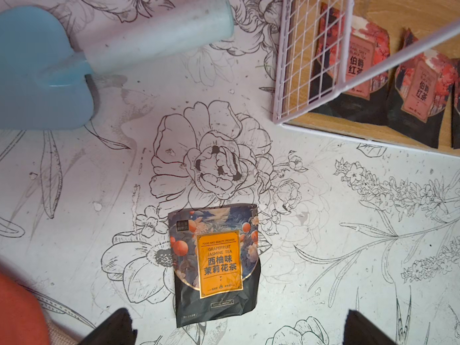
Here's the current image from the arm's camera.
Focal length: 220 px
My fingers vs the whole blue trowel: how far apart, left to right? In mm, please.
left 148

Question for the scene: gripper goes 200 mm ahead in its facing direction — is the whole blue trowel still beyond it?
no

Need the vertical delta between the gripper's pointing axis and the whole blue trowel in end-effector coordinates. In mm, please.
up 90

